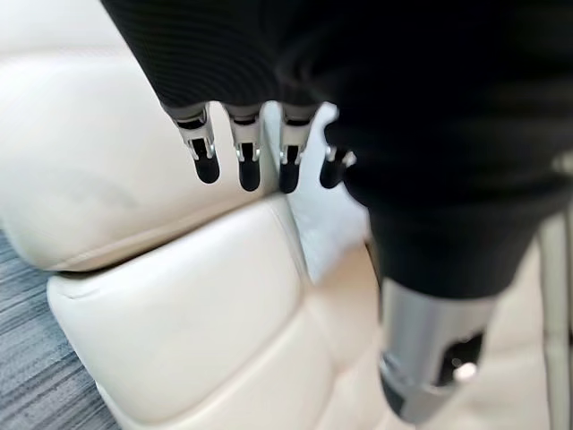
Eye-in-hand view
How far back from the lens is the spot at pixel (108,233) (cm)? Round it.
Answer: 28 cm
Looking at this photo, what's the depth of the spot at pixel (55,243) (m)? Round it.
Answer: 0.27 m
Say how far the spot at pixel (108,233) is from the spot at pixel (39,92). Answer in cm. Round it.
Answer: 13 cm
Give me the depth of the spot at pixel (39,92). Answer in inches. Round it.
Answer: 9 in
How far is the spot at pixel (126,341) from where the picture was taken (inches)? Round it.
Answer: 12 in
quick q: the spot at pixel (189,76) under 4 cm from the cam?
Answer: no
